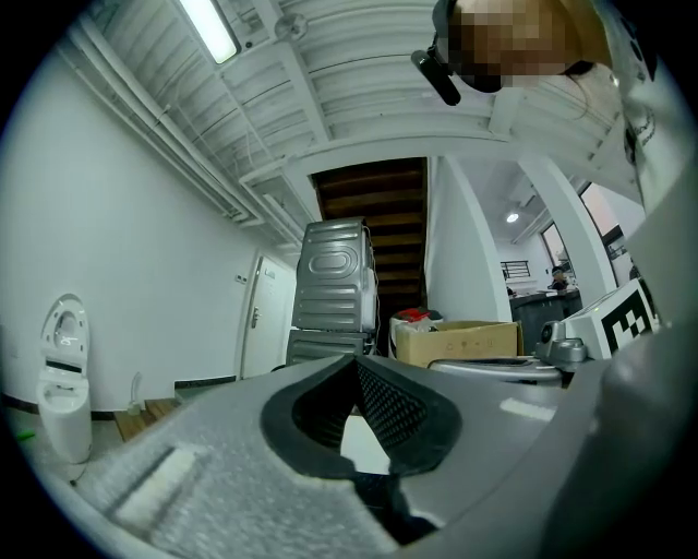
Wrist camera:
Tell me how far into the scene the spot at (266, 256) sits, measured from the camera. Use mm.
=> 2649
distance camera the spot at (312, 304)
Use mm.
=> 1046
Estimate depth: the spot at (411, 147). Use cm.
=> 118.8
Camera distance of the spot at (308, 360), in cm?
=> 92.8
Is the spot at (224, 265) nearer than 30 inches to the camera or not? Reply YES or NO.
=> NO.
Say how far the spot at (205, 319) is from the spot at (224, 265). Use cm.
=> 72.5
